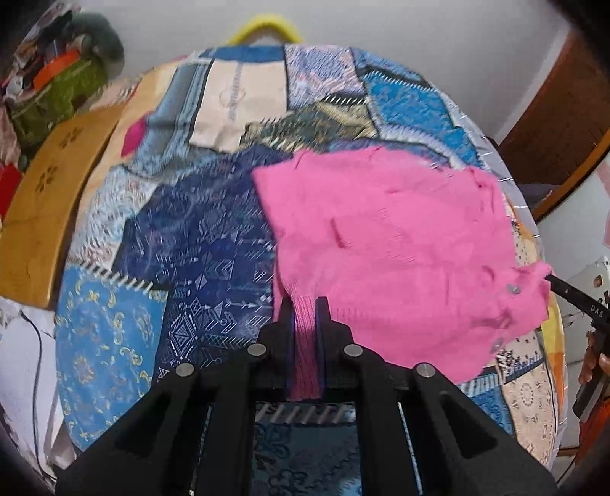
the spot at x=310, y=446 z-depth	110 mm
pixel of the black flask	not in view
